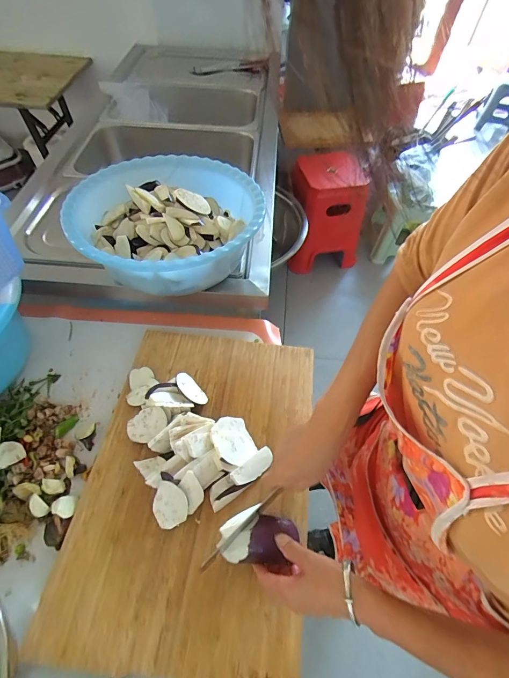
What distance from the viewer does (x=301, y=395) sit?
60.7 centimetres

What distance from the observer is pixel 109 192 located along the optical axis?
706mm

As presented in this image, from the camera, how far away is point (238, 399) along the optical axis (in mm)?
594

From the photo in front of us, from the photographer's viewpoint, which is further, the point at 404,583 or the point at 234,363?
the point at 234,363

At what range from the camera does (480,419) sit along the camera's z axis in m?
0.217

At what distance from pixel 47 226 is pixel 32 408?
440mm

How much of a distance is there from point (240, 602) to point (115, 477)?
9.62 inches

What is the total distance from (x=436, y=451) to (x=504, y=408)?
66 mm

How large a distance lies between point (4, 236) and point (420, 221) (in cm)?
165.6

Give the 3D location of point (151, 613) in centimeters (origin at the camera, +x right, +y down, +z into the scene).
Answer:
(-12.8, 33.9, 42.0)

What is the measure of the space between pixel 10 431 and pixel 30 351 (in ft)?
0.562

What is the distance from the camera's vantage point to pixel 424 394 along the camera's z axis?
0.264 meters

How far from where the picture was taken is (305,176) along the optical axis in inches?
59.16

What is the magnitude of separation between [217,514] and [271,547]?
0.311 ft

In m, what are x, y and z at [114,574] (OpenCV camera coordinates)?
(-0.180, 0.304, 0.438)

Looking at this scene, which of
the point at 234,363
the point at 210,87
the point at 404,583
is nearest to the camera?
the point at 404,583

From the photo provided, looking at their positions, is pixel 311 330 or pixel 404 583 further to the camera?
pixel 311 330

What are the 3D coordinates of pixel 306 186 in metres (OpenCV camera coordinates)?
(0.230, -0.668, 1.491)

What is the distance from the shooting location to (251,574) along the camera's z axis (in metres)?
0.444

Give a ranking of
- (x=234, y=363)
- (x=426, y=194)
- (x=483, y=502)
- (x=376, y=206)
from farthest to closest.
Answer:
(x=376, y=206) → (x=426, y=194) → (x=234, y=363) → (x=483, y=502)

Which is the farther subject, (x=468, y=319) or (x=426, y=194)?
(x=426, y=194)

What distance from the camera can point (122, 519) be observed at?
1.563 ft

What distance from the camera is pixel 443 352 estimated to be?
246 millimetres
